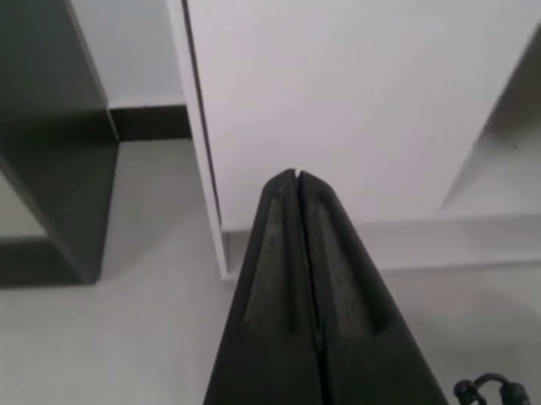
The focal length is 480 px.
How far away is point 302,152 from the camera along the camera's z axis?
41.7cm

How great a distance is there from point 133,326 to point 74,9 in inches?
15.59

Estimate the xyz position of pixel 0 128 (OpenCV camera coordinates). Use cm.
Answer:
(-22.8, -6.2, 40.0)

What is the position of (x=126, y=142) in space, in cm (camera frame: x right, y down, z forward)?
(-23.0, -9.6, 76.1)

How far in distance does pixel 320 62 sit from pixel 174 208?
0.41m

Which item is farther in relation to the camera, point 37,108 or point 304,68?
point 37,108

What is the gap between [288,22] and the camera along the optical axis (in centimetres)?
30.8

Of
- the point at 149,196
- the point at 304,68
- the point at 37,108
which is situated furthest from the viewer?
the point at 149,196

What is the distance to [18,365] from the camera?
0.56 metres

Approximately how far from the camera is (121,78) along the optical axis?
0.67m

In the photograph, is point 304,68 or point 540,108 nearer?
point 304,68

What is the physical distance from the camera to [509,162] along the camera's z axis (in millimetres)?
558

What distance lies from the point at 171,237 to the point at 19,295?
0.21 m

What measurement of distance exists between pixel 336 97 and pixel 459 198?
0.24 meters

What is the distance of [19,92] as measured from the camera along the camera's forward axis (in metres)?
0.44

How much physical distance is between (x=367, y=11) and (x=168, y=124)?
1.604 ft

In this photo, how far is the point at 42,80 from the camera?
48.8cm

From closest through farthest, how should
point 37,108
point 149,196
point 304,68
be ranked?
1. point 304,68
2. point 37,108
3. point 149,196

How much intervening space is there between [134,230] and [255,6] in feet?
1.45

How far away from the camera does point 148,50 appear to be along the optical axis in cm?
64.0

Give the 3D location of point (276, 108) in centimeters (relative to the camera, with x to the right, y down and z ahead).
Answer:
(0.4, -7.2, 37.1)

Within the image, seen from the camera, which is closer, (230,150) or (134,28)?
(230,150)

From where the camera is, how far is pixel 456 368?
574 mm
